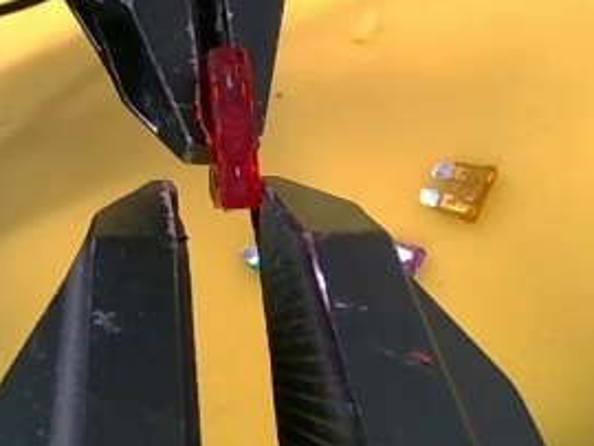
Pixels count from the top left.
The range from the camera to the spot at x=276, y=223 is 8.8 centimetres.
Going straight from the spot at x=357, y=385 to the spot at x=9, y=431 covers 2.6 centimetres.
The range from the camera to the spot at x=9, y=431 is 6.3 centimetres.
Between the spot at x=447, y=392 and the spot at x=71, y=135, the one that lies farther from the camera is the spot at x=71, y=135.
